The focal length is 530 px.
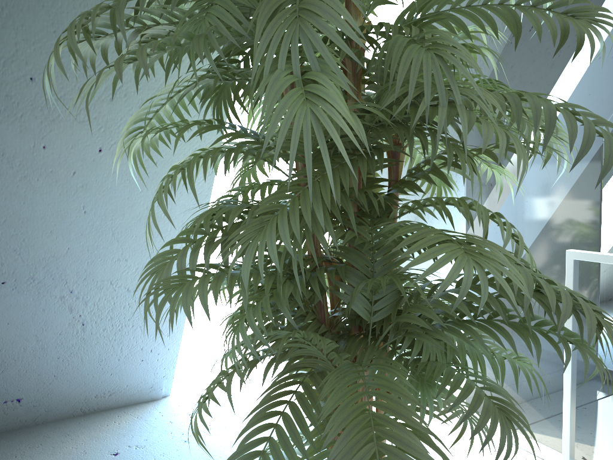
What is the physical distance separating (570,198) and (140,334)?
1.86 meters

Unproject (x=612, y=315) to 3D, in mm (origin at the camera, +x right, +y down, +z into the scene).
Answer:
(1046, 291, 1813)

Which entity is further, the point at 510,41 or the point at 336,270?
the point at 510,41

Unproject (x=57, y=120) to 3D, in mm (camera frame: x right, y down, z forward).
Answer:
(-745, -327, 1587)

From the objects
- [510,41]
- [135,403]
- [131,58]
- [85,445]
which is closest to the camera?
[131,58]

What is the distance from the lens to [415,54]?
2.13 ft

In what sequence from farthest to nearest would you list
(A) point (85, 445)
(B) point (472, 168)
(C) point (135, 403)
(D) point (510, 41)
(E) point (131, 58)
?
1. (C) point (135, 403)
2. (A) point (85, 445)
3. (D) point (510, 41)
4. (B) point (472, 168)
5. (E) point (131, 58)

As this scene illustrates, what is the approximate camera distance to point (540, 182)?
79.7 inches

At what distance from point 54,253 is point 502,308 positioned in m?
1.61

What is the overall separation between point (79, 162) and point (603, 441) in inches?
79.9

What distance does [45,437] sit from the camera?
93.9 inches

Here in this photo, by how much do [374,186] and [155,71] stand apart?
0.90 meters

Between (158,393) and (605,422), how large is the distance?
2023 millimetres

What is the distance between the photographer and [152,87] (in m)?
1.64

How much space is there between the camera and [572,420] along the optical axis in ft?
6.05

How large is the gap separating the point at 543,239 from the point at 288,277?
1.40 metres

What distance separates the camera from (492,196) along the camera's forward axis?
2234 millimetres

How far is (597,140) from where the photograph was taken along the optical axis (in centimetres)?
182

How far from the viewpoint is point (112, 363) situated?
96.2 inches

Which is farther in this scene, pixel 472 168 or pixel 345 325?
pixel 345 325

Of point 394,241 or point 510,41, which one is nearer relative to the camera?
point 394,241

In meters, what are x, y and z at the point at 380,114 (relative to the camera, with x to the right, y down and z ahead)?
(0.09, -0.14, 0.66)

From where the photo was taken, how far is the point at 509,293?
2.04ft
